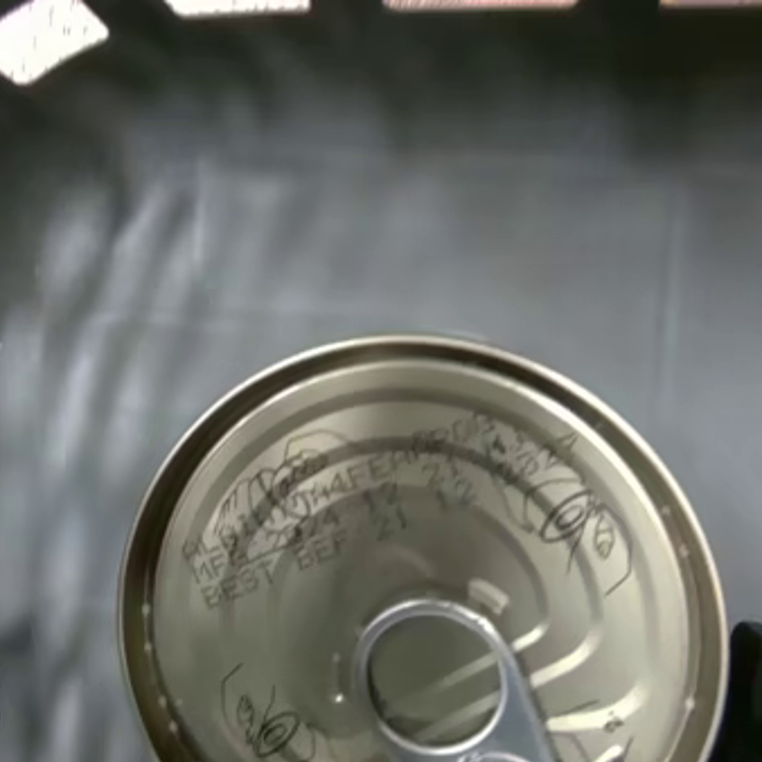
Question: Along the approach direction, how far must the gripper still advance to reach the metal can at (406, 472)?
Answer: About 0.9 centimeters

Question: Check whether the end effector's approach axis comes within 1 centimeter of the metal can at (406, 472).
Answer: No

